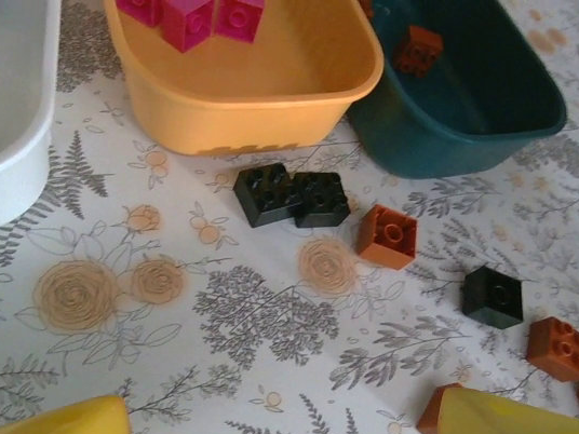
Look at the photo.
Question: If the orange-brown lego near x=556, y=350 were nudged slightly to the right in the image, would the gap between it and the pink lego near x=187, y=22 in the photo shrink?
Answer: no

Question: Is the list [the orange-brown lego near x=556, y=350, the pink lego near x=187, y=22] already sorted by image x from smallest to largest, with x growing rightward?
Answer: no

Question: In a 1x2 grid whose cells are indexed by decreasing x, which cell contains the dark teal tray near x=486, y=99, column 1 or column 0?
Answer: column 0

